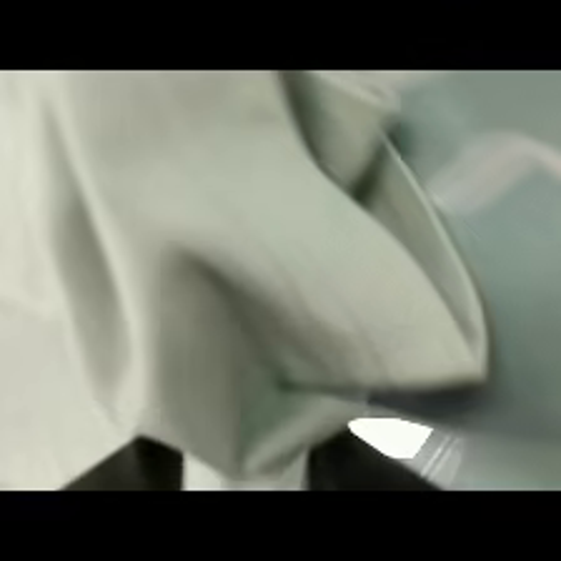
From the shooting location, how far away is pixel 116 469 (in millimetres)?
140
